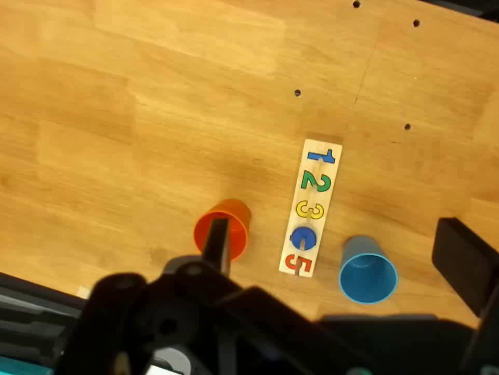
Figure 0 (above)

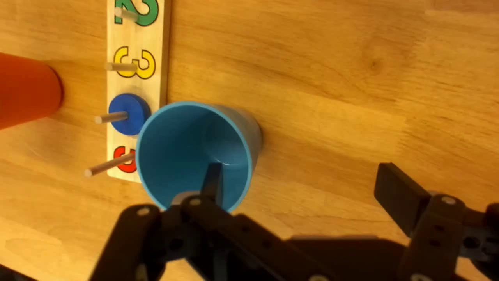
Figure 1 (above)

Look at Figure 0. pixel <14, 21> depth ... 23 inches
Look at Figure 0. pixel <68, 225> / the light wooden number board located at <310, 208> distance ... 16 inches
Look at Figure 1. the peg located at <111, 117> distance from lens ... 9 inches
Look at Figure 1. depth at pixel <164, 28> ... 10 inches
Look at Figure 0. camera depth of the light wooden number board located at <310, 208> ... 22 inches
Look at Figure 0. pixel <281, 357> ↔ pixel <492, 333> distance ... 2 inches
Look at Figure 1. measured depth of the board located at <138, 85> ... 10 inches
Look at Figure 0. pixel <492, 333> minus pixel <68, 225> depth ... -23 inches
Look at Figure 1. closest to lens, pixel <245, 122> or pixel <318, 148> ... pixel <245, 122>
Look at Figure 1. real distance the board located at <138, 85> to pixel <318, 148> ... 7 inches
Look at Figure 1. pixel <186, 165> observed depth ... 9 inches
